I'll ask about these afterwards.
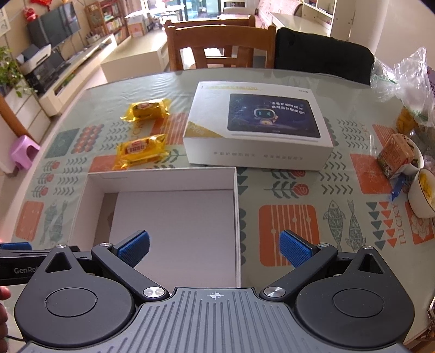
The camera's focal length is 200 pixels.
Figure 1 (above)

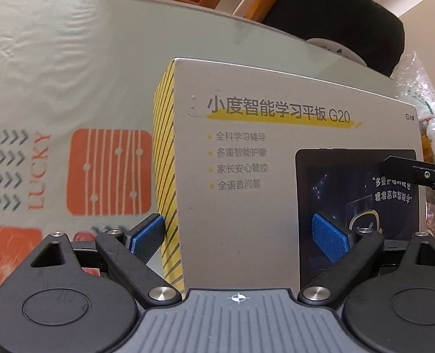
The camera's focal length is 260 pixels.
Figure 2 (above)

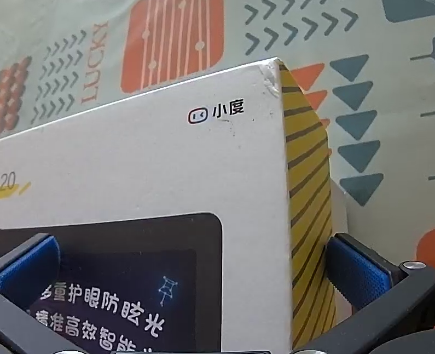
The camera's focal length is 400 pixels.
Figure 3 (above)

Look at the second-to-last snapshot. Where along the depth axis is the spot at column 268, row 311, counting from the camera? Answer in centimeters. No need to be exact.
6 centimetres.
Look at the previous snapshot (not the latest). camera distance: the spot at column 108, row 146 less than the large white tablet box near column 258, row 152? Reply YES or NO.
NO.
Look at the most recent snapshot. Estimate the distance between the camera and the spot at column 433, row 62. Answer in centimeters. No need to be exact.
22 centimetres.
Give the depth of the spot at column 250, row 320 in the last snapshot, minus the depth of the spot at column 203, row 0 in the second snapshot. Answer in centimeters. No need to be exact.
-40 centimetres.
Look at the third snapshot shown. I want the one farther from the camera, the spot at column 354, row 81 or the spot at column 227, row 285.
The spot at column 354, row 81.
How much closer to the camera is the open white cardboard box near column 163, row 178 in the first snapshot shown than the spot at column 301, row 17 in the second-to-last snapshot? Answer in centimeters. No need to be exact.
19 centimetres.
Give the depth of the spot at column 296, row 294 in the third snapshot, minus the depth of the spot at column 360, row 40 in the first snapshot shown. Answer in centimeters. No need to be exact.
-64 centimetres.
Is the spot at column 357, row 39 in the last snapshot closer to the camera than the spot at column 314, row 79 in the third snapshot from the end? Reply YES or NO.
YES.
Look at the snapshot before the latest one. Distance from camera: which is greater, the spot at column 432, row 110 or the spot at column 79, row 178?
The spot at column 432, row 110.
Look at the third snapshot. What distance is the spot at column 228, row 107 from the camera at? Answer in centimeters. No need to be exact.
11 centimetres.
